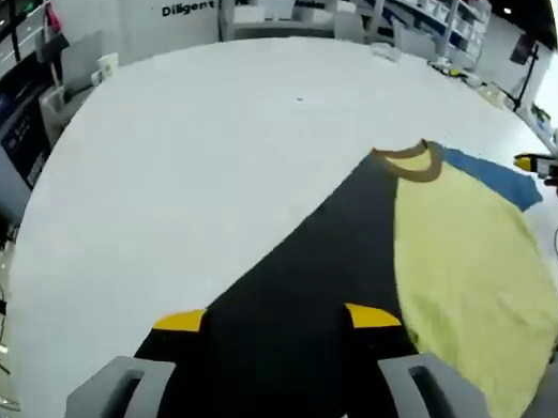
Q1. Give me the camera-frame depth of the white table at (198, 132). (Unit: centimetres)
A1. 29.1 centimetres from the camera.

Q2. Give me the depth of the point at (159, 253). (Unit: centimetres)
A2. 18.1 centimetres from the camera.

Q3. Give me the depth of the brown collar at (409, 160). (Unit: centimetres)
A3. 27.8 centimetres from the camera.

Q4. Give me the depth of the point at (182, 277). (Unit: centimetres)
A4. 17.1 centimetres from the camera.

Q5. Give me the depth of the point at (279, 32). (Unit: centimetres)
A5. 187.6 centimetres from the camera.

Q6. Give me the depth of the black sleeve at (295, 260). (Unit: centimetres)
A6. 18.6 centimetres from the camera.

